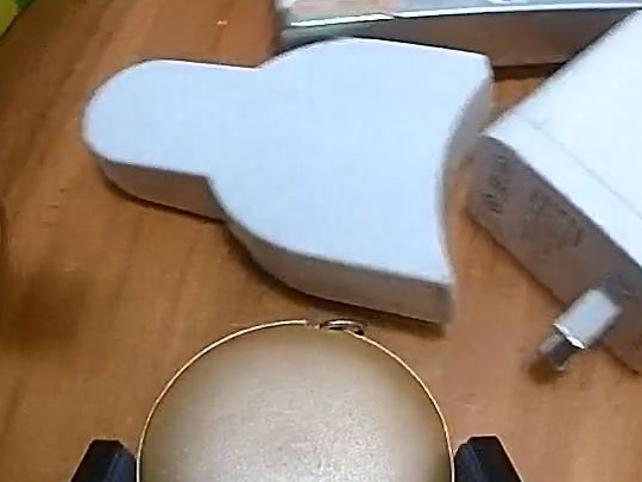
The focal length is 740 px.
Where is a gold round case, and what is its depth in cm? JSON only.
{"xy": [296, 454], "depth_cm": 10.6}
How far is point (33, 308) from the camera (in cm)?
15.0
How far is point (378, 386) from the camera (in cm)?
11.2
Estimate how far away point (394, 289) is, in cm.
12.8
